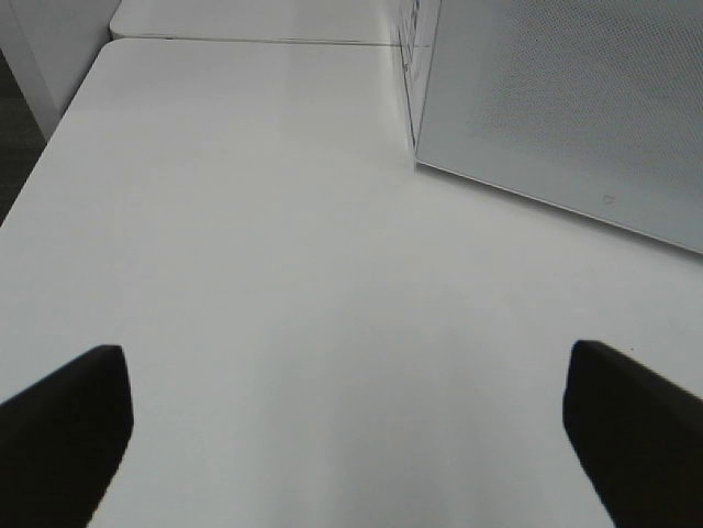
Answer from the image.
**Which sits in front relative to the camera, point <214, 97> or point <43, 205>?
A. point <214, 97>
B. point <43, 205>**
B.

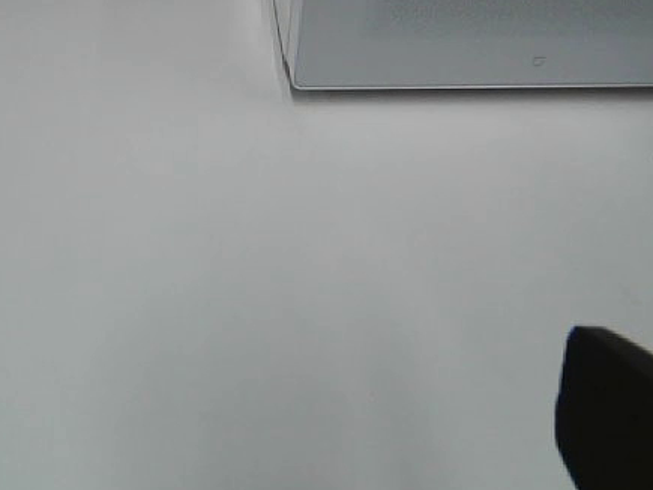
**Which sits in front relative to the camera, point <62, 445> or point <476, 184>?
A. point <476, 184>
B. point <62, 445>**
B.

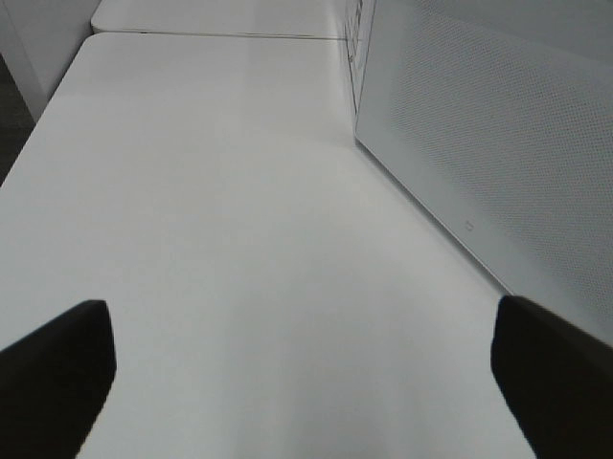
**Which sits in front relative to the camera, point <378, 372> or point <253, 174>?
A. point <253, 174>
B. point <378, 372>**
B.

